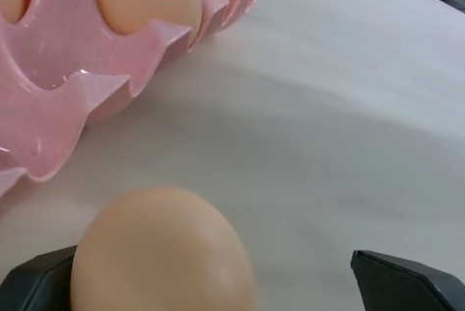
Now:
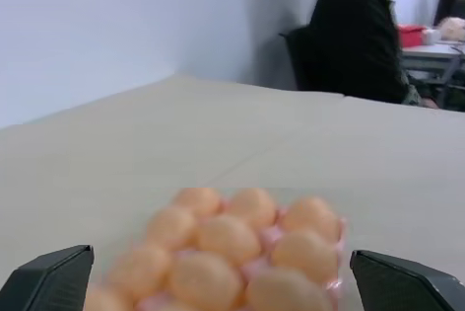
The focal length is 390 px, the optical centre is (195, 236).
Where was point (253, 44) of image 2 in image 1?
out of view
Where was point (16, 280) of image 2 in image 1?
on the gripper
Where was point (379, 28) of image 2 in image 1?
out of view
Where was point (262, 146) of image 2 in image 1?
out of view
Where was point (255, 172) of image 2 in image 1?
out of view
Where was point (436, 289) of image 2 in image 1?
on the gripper
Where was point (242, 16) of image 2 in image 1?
out of view
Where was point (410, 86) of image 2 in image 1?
out of view
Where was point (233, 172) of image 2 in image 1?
out of view
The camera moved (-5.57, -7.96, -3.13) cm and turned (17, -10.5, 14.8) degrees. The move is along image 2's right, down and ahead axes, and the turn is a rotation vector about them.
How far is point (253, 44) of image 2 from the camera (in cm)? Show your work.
Match in image 1: out of view, so can't triangulate
Estimated depth ≈ 90.6 cm
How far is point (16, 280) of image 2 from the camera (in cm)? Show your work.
Match in image 1: it moves with the camera, so can't triangulate
Estimated depth ≈ 7.3 cm
